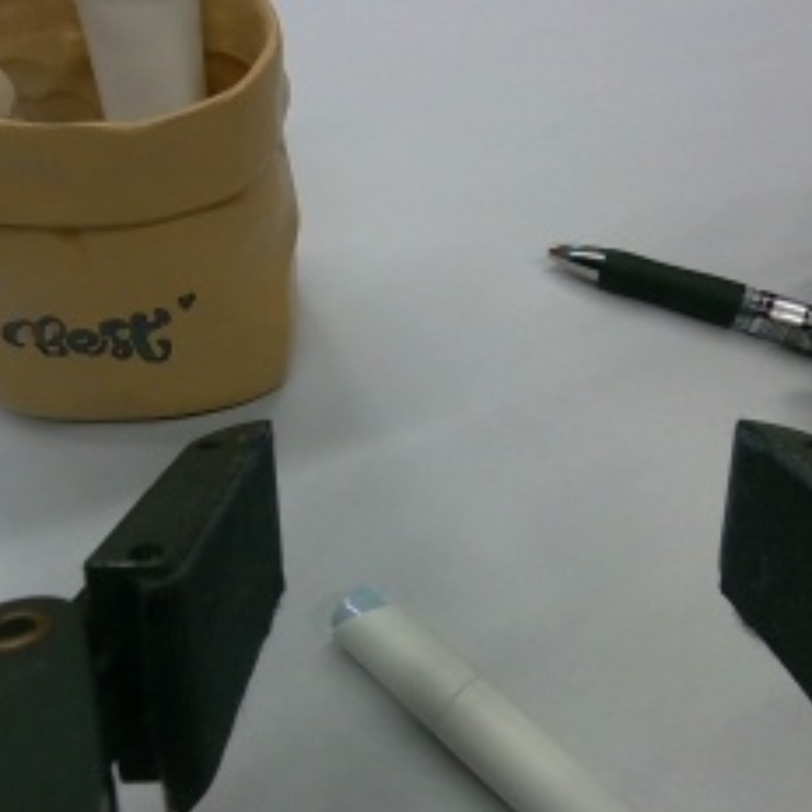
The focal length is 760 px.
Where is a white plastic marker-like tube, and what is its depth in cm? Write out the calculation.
Location: (481, 726)
Opposite edges: (462, 758), (512, 704)
Size in the image = √((512 − 462)² + (758 − 704)²) = 74 px
Real size ≈ 1.2 cm
Distance = focal length × real size / size in the image = 760 × 1.2 / 74 = 12.3 cm
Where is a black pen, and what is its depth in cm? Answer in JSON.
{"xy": [712, 299], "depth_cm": 20.8}
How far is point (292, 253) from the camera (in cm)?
17.5
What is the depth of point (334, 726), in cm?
14.1
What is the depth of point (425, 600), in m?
0.16
